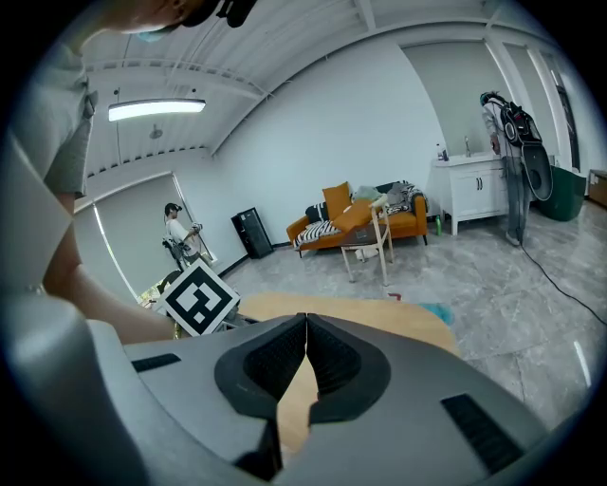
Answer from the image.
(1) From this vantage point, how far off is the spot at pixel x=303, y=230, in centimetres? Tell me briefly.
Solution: Along the camera's viewing axis, the spot at pixel x=303, y=230 is 217.7 centimetres out.
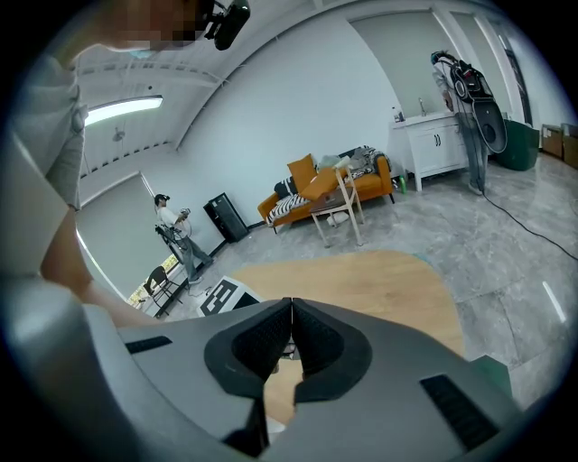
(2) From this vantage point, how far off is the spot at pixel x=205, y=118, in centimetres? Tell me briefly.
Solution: Along the camera's viewing axis, the spot at pixel x=205, y=118 is 188.7 centimetres out.
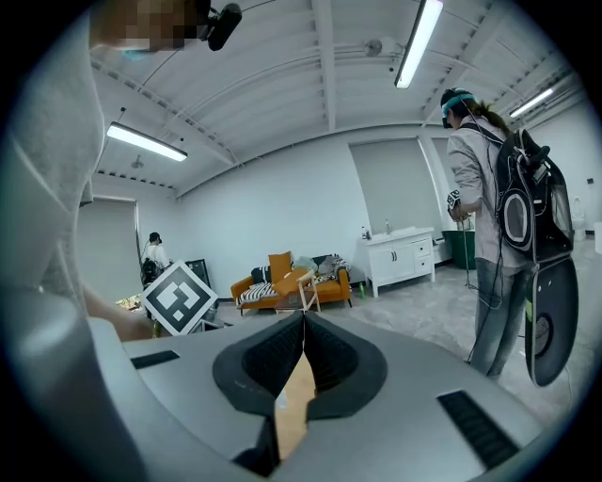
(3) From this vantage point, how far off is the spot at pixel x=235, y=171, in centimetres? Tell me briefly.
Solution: Along the camera's viewing axis, the spot at pixel x=235, y=171 is 254.5 centimetres out.
